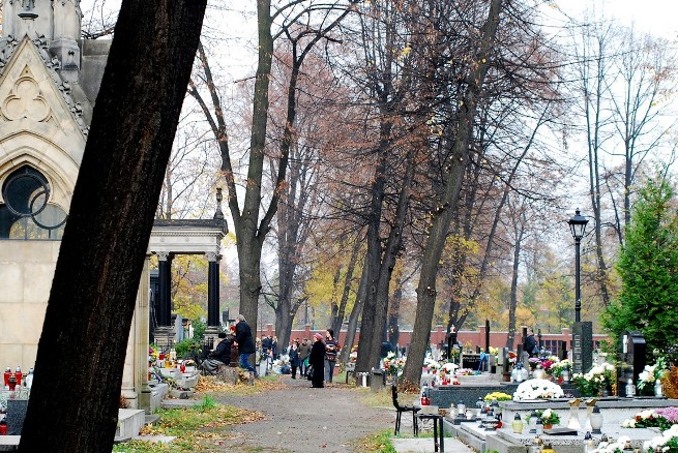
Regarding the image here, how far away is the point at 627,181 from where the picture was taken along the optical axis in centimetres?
4924

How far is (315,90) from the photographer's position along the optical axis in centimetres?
3828

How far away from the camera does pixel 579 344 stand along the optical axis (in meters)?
23.4

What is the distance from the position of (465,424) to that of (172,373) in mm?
10484

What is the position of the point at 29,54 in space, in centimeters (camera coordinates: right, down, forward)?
(-483, -269, 1751)

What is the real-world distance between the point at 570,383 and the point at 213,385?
35.9ft

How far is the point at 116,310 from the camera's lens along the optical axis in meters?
6.92

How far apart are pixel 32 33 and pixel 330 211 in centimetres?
2783

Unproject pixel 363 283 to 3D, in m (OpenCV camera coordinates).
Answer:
(1.00, 2.30, 45.30)

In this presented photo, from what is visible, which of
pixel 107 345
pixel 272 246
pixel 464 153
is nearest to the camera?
pixel 107 345

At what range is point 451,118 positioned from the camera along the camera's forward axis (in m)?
25.5

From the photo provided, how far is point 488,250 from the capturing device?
43972 millimetres

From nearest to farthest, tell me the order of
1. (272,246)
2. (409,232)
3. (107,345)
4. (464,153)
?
1. (107,345)
2. (464,153)
3. (409,232)
4. (272,246)

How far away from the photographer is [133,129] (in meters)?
6.96

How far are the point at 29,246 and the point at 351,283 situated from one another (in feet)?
127

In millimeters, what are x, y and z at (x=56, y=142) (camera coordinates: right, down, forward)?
(-4417, -1318, 17552)

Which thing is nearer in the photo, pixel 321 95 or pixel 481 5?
pixel 481 5

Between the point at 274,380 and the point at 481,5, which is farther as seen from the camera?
the point at 274,380

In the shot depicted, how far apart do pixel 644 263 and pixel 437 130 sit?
19.6 feet

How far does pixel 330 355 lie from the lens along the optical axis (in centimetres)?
4009

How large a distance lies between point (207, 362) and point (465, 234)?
45.9 feet

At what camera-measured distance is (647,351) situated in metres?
23.2

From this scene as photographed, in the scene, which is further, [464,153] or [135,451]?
[464,153]
